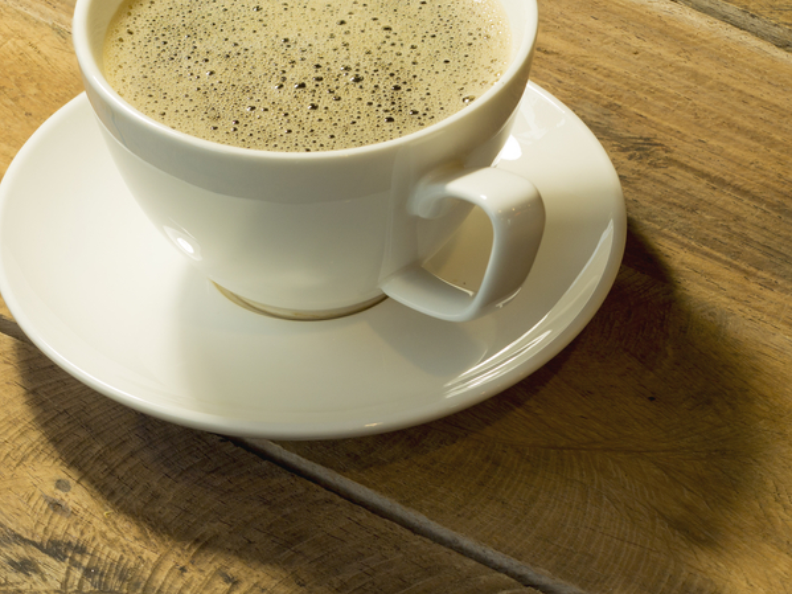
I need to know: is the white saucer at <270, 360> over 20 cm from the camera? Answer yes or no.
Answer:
Yes.
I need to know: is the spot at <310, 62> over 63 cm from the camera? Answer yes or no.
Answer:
No.
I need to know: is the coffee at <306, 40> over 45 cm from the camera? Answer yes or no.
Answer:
No.
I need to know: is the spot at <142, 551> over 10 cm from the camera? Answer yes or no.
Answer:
Yes.
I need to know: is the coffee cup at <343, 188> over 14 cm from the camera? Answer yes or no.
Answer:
Yes.
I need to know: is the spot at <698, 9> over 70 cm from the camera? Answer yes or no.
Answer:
No.
